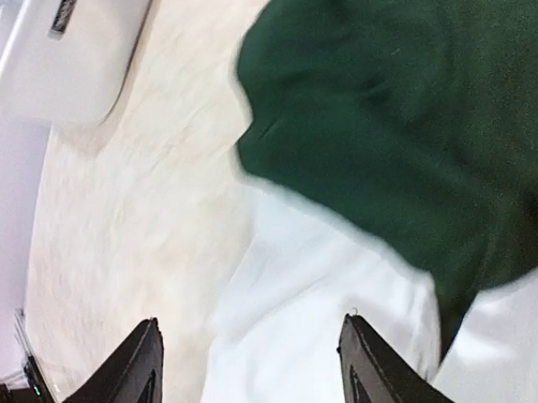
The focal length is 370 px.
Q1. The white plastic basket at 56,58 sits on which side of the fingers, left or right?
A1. left

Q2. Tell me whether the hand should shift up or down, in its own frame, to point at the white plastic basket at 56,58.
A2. up

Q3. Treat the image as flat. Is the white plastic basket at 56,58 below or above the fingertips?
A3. above

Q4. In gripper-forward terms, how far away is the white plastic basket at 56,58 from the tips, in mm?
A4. 261 mm

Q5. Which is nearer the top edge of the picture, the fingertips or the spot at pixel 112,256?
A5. the spot at pixel 112,256

